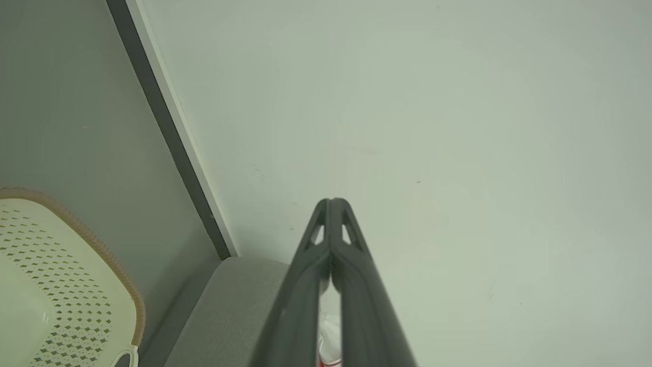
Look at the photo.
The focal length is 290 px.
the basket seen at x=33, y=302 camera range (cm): 38.2
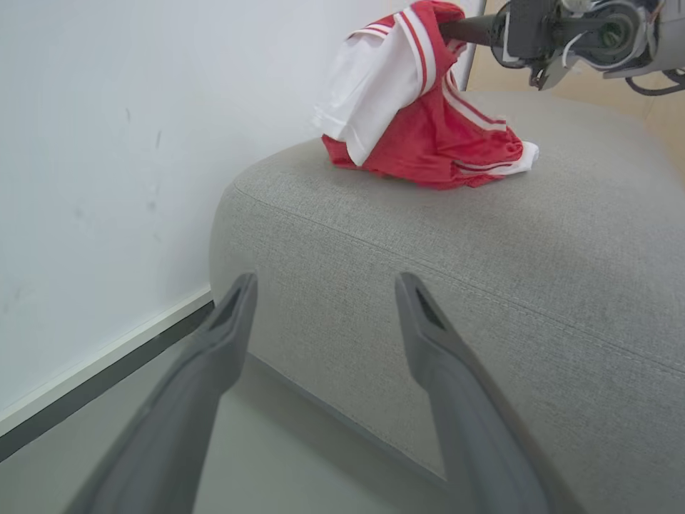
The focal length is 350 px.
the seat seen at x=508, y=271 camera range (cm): 29.7
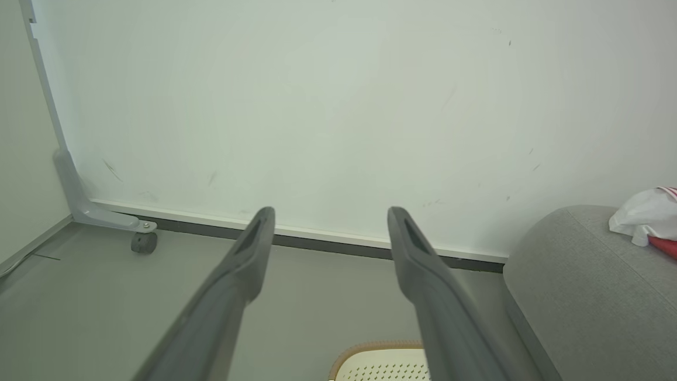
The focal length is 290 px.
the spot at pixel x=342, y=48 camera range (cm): 59.0
